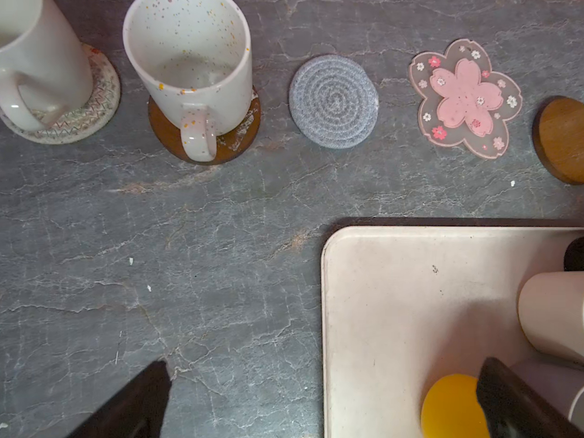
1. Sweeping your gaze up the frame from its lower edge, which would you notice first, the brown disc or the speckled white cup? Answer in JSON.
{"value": "the brown disc"}
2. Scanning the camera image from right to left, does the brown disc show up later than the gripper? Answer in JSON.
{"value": "yes"}
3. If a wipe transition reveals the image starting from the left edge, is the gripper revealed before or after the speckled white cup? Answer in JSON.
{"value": "after"}
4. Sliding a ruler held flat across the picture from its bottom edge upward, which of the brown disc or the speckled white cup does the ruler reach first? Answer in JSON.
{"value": "the brown disc"}
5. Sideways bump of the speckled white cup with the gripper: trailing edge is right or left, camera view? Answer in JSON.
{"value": "right"}
